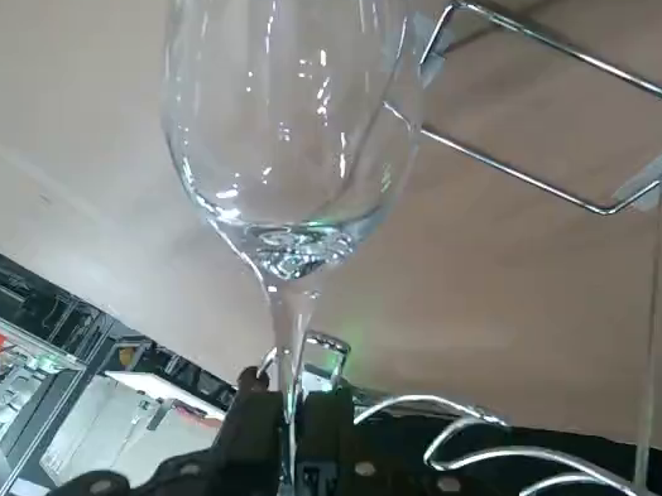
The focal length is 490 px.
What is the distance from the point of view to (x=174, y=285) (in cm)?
102.8

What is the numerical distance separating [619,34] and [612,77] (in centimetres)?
3.0

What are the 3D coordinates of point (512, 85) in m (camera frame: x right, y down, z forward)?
(0.128, -0.115, 0.348)

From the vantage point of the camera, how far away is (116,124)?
1.929 feet

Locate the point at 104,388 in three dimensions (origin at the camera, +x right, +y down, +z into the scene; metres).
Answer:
(-1.996, 1.236, 4.233)

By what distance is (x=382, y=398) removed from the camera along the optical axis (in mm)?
1128

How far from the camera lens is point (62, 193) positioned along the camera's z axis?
83.9 centimetres

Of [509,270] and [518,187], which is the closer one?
[518,187]

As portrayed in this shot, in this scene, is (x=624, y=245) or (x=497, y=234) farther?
(x=497, y=234)

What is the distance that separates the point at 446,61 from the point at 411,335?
19.82 inches

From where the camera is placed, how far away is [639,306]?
1.626 ft

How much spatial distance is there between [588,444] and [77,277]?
125.5 centimetres

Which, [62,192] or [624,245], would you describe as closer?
[624,245]

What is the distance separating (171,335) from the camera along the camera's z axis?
1.448m

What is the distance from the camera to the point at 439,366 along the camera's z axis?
0.842m

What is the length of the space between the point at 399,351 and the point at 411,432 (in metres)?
0.365

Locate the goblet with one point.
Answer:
(287, 139)

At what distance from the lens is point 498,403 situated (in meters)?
0.879
